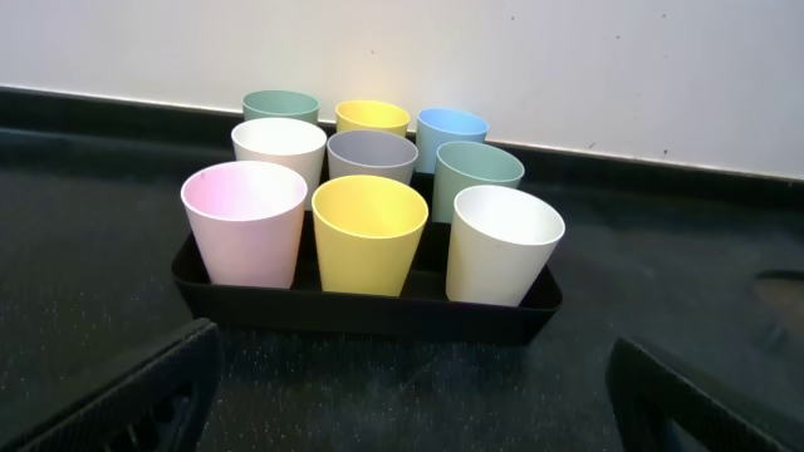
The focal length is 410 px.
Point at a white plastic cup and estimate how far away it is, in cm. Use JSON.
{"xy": [506, 224], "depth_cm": 31.8}
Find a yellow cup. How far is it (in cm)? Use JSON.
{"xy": [369, 209], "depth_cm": 30.9}
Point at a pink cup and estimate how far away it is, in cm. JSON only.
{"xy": [244, 195], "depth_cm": 29.1}
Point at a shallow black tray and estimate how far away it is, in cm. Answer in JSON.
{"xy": [417, 314], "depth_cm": 27.2}
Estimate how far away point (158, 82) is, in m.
0.478
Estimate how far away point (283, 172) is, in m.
0.288
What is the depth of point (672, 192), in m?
0.562
